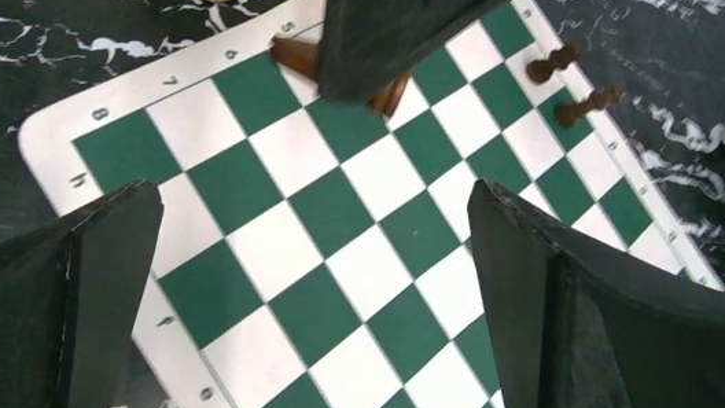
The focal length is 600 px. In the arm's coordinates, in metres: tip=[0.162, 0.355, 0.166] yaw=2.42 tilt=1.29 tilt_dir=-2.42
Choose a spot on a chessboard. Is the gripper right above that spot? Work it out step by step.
Chessboard: pixel (313, 340)
Where the gripper would land: (195, 275)
Gap right in the image ≈ 0.058 m
Gap up in the image ≈ -0.028 m
Image right, in the arm's axes = (cos(yaw), sin(yaw)) = (cos(2.42), sin(2.42)) = (-0.751, 0.661)
Image up, in the arm's axes = (-sin(yaw), cos(yaw)) = (-0.661, -0.751)
Move = gap right · image right + gap up · image up = 0.058 · (-0.751, 0.661) + (-0.028) · (-0.661, -0.751) = (-0.025, 0.059) m
Target = tip + move = (0.162, 0.355) + (-0.025, 0.059) = (0.137, 0.414) m
Length of the move = √((-0.025)² + 0.059²) = 0.064 m
Lined up (within 0.02 m)? 0.064 ≥ 0.02, so no
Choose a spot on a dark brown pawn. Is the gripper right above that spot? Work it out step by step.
Dark brown pawn: pixel (540, 69)
Where the gripper would land: (195, 275)
Gap right in the image ≈ 0.214 m
Gap up in the image ≈ 0.142 m
Image right, in the arm's axes = (cos(yaw), sin(yaw)) = (cos(2.42), sin(2.42)) = (-0.751, 0.661)
Image up, in the arm's axes = (-sin(yaw), cos(yaw)) = (-0.661, -0.751)
Move = gap right · image right + gap up · image up = 0.214 · (-0.751, 0.661) + 0.142 · (-0.661, -0.751) = (-0.255, 0.035) m
Target = tip + move = (0.162, 0.355) + (-0.255, 0.035) = (-0.093, 0.390) m
Length of the move = √((-0.255)² + 0.035²) = 0.257 m
Lined up (within 0.02 m)? 0.257 ≥ 0.02, so no
